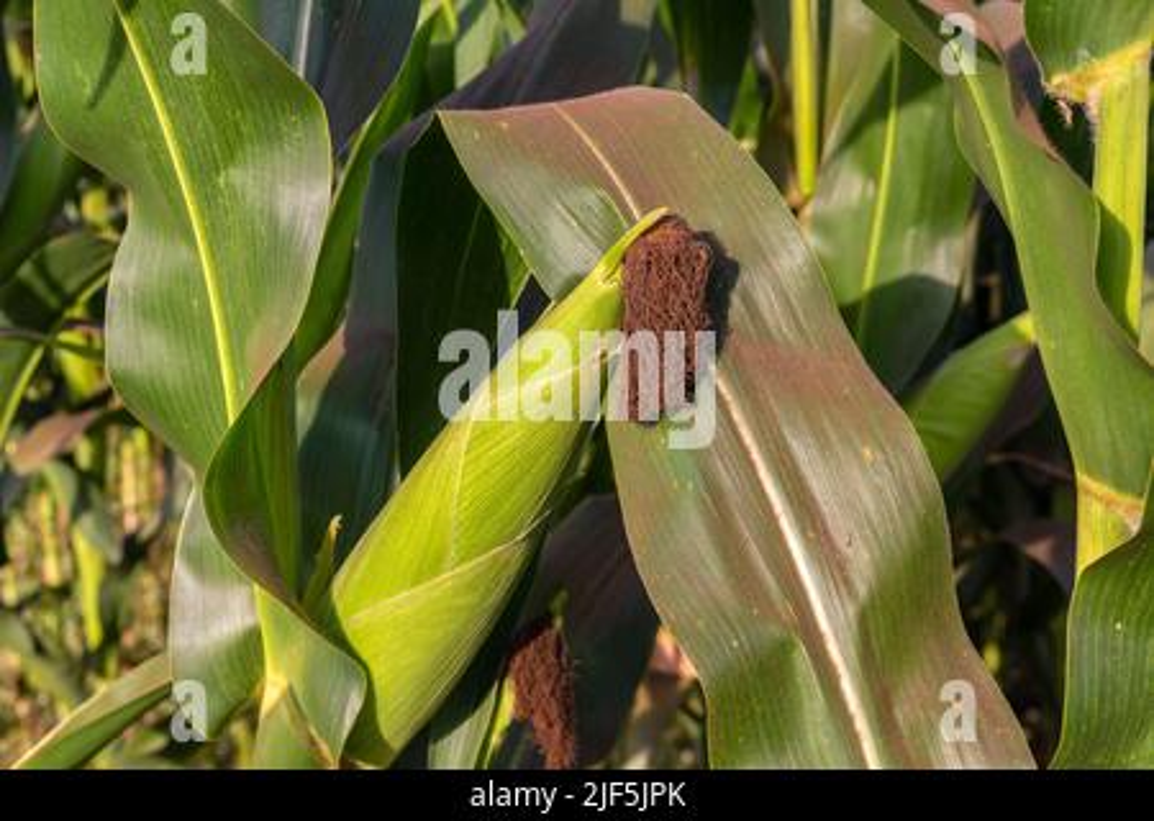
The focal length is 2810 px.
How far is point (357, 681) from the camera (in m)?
1.11
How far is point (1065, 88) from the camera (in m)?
1.07
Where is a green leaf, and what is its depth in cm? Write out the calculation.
Location: (775, 465)
Edges: (591, 101), (909, 763)
Size in the image = √((909 − 591)² + (763 − 101)²) = 734 px
Real size ≈ 27.0 cm
Distance from the camera = focal length × real size ÷ size in the image = 2810 × 27.0 ÷ 734 = 103.4 cm
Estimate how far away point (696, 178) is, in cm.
107.9
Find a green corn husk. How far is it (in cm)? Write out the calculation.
Location: (465, 524)
Edges: (352, 755), (655, 211)
Size in the image = √((655 − 352)² + (755 − 211)²) = 623 px
Real size ≈ 24.4 cm
Distance from the camera = focal length × real size ÷ size in the image = 2810 × 24.4 ÷ 623 = 110.1 cm
